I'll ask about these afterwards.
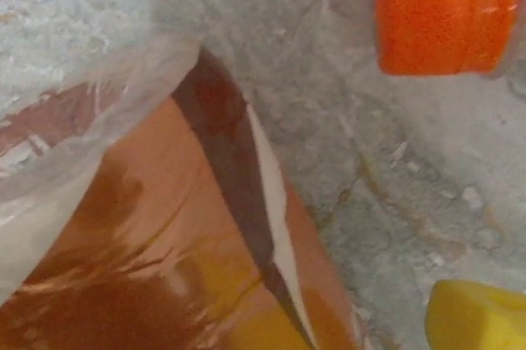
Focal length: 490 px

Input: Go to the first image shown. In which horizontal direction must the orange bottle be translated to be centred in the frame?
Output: right
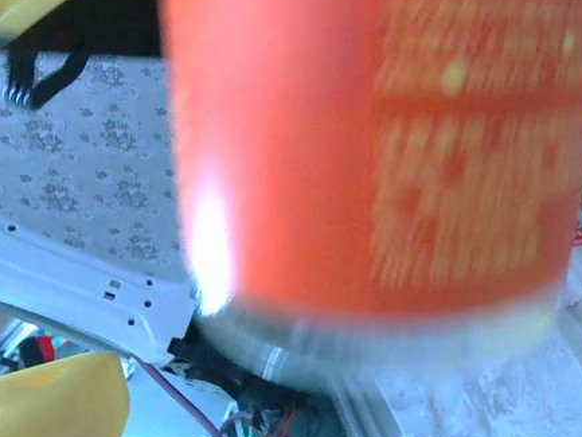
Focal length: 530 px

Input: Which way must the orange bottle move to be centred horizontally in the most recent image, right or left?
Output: left
